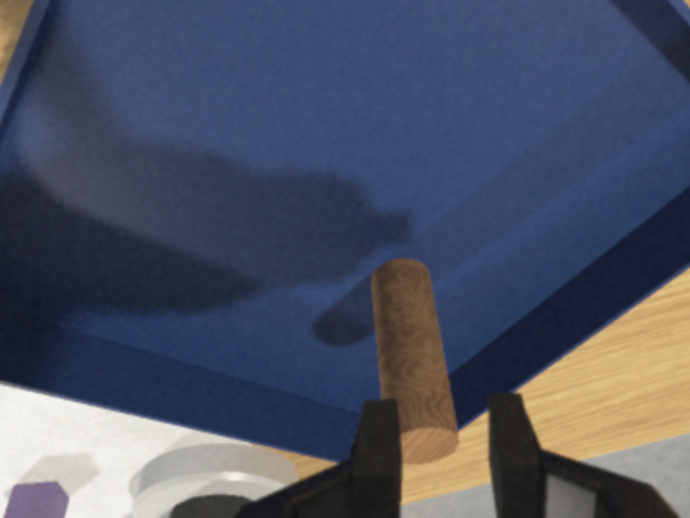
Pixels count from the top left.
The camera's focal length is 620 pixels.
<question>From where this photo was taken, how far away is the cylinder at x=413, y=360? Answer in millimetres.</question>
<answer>About 213 mm from the camera.</answer>
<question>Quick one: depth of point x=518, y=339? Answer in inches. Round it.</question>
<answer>The depth is 11 in.</answer>
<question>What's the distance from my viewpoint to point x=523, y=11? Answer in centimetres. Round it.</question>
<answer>Point x=523, y=11 sits about 18 cm away.</answer>
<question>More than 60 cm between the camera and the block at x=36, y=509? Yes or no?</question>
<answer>no</answer>
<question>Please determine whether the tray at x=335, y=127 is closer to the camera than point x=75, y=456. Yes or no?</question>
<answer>yes</answer>
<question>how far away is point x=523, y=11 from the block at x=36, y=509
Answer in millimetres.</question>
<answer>It comes to 344 mm.</answer>
